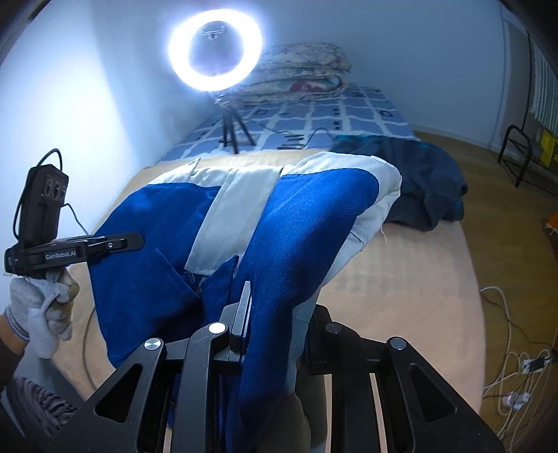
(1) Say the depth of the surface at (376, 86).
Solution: 111.8 centimetres.
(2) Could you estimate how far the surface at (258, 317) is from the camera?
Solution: 7.9 centimetres.
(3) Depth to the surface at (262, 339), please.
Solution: 7.1 centimetres.
